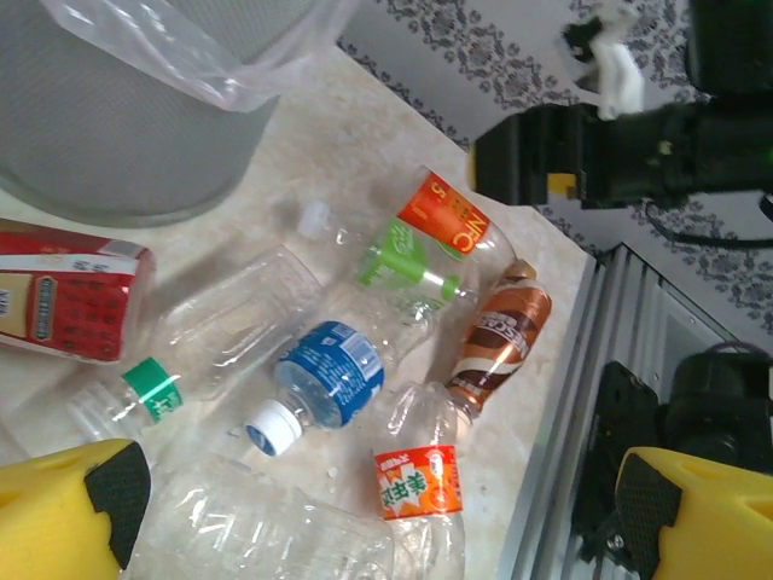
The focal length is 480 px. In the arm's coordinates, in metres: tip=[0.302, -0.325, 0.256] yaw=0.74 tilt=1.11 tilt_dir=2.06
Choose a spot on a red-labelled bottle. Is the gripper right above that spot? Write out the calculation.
Red-labelled bottle: at (60, 296)
Where the gripper would land: (199, 562)
Offset right in the image ~ -0.104 m
Offset up in the image ~ 0.111 m
Image right, in the arm's axes = (cos(yaw), sin(yaw)) = (cos(0.74), sin(0.74)) = (0.738, 0.674)
Image up, in the arm's axes = (-sin(yaw), cos(yaw)) = (-0.674, 0.738)
Move = offset right * image right + offset up * image up = -0.104 * (0.738, 0.674) + 0.111 * (-0.674, 0.738) = (-0.152, 0.012) m
Target = tip + move = (0.302, -0.325) + (-0.152, 0.012) = (0.150, -0.313) m
Length of the move = sqrt((-0.152)**2 + 0.012**2) = 0.152 m
Lined up (within 0.02 m)? 0.152 >= 0.02, so no
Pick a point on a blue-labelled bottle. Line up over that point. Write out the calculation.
Blue-labelled bottle: at (332, 373)
Where the gripper would land: (199, 562)
Offset right in the image ~ 0.052 m
Offset up in the image ~ 0.103 m
Image right, in the arm's axes = (cos(yaw), sin(yaw)) = (cos(0.74), sin(0.74)) = (0.738, 0.674)
Image up, in the arm's axes = (-sin(yaw), cos(yaw)) = (-0.674, 0.738)
Move = offset right * image right + offset up * image up = 0.052 * (0.738, 0.674) + 0.103 * (-0.674, 0.738) = (-0.031, 0.111) m
Target = tip + move = (0.302, -0.325) + (-0.031, 0.111) = (0.271, -0.214) m
Length of the move = sqrt((-0.031)**2 + 0.111**2) = 0.115 m
Lined up before the move (within 0.02 m)? 0.115 >= 0.02, so no
